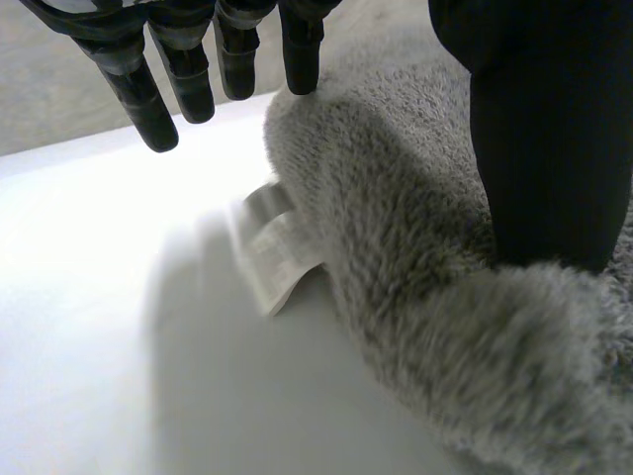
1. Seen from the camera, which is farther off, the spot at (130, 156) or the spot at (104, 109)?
the spot at (104, 109)
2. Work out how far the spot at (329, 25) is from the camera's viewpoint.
61.5 centimeters
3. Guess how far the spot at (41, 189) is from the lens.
35.5 centimeters
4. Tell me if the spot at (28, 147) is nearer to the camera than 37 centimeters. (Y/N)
N
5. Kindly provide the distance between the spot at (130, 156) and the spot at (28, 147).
28.3 centimeters
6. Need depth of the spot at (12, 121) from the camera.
54.4 centimeters
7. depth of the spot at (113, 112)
57.7 centimeters
